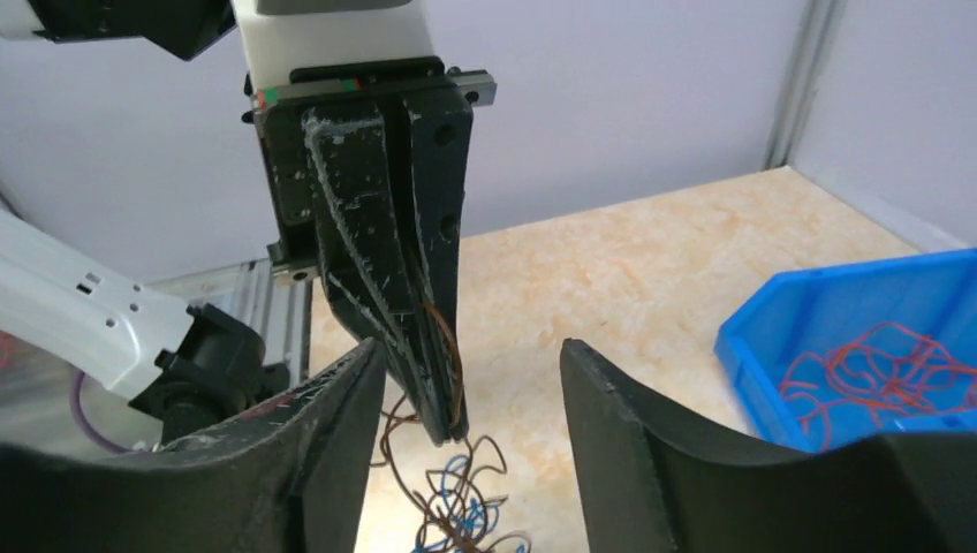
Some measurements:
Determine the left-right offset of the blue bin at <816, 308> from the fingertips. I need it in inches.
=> right 11.1 inches
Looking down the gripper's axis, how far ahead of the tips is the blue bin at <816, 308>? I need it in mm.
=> 172 millimeters
